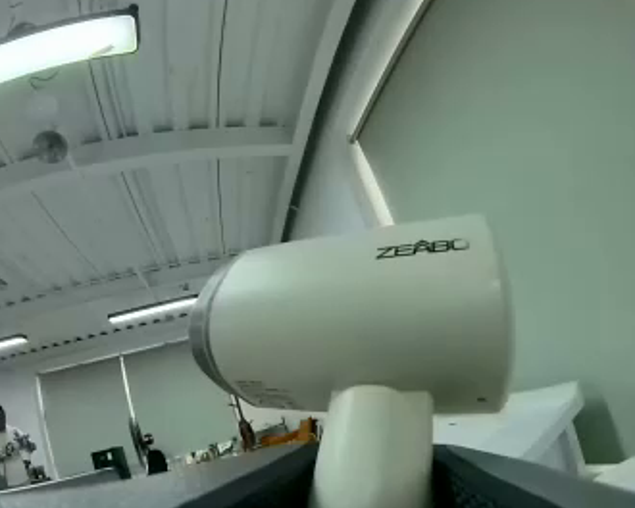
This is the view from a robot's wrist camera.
<question>Identify the one closer to the camera: the hair dryer at <358, 324> or the surface at <164, 274>.
[a] the surface at <164, 274>
[b] the hair dryer at <358, 324></question>
<answer>b</answer>
<question>Identify the one closer to the camera: the surface at <468, 162> or the surface at <314, 189>.
[a] the surface at <314, 189>
[b] the surface at <468, 162></question>
<answer>b</answer>
<question>Identify the one closer to the camera: the surface at <187, 408> or the surface at <451, 356>.
[a] the surface at <451, 356>
[b] the surface at <187, 408></question>
<answer>a</answer>
